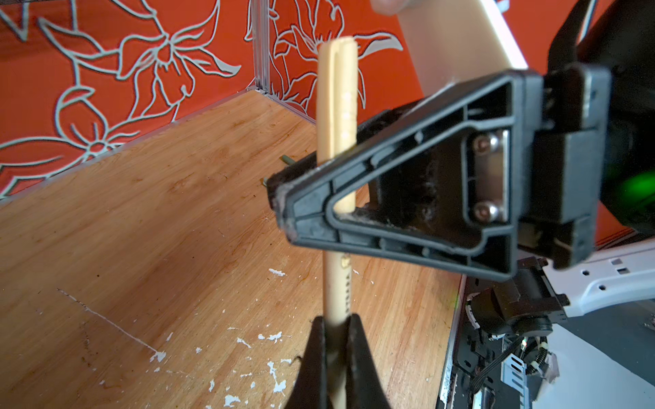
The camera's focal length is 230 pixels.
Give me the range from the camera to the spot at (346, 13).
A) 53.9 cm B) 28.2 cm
A
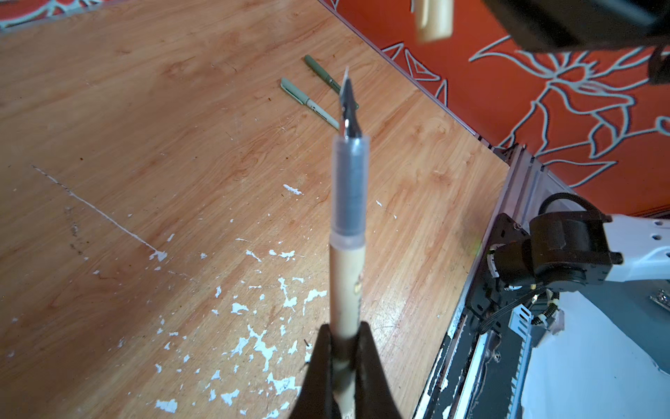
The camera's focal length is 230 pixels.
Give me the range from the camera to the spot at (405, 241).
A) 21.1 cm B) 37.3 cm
B
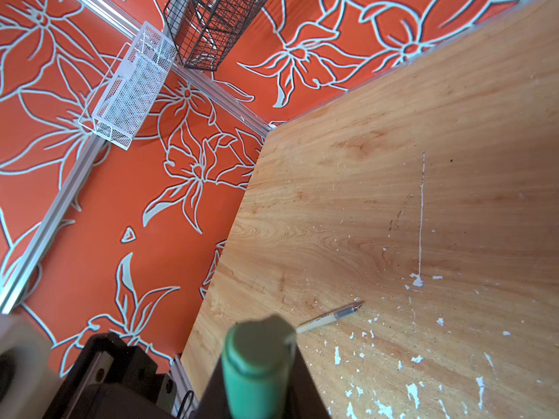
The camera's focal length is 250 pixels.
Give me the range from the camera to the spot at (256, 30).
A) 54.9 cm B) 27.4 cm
A
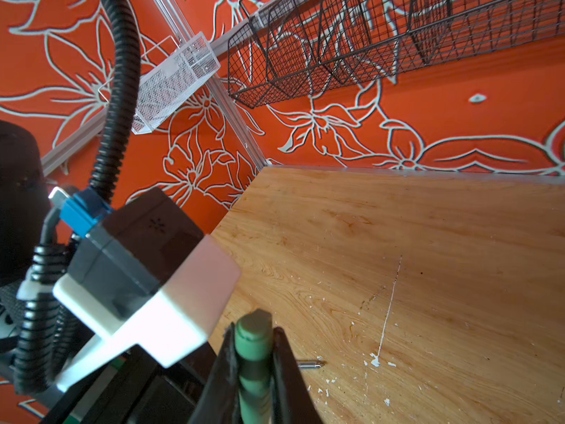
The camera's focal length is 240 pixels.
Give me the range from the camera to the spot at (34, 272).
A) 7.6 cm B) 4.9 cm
A
